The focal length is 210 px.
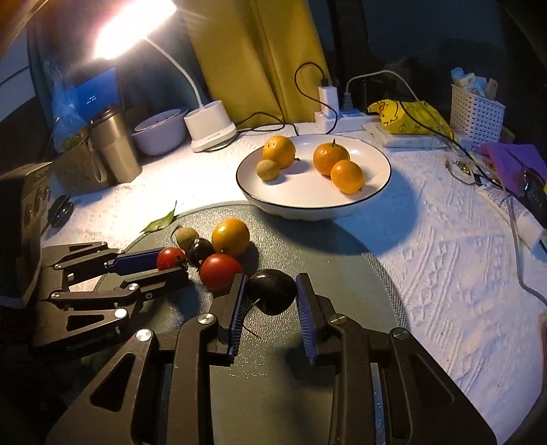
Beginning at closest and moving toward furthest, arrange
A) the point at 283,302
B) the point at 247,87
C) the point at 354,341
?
the point at 354,341 < the point at 283,302 < the point at 247,87

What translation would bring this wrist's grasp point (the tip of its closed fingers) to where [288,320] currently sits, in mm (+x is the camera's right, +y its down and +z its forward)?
(11, 31, 8)

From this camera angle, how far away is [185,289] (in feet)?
0.56

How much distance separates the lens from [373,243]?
0.17 m

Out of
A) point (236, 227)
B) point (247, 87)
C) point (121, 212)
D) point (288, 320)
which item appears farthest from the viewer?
point (247, 87)

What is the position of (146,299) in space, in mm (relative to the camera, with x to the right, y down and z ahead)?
(-86, 53, 122)

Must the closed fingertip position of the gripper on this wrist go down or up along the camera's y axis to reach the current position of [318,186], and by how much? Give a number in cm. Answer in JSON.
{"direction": "up", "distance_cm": 7.8}

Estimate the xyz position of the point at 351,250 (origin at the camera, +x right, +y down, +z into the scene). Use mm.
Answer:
(69, 23, 169)

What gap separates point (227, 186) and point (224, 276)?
16.0 centimetres

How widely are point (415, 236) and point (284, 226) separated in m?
0.13

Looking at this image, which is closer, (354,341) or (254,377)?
(354,341)

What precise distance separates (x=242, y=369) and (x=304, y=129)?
1.321 ft

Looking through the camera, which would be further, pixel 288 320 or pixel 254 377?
pixel 288 320

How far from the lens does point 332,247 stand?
0.17 m

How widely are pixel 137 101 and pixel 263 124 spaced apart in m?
0.38

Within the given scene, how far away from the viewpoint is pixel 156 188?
321 mm

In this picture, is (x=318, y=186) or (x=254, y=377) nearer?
(x=254, y=377)

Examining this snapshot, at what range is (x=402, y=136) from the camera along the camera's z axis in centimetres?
26.6

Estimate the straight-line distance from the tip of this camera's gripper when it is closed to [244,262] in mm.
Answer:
57

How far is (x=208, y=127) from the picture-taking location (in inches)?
15.93

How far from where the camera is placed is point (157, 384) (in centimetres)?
5.0

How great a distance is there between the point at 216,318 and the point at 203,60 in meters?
0.47

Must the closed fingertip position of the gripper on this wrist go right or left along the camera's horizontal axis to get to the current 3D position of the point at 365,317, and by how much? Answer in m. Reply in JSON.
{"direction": "right", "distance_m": 0.065}

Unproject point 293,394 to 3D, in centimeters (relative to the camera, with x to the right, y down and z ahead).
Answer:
(1.4, 10.6, 9.9)

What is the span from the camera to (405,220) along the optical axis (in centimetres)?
18.0

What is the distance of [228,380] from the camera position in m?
0.11

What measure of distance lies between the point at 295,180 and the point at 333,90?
0.733ft
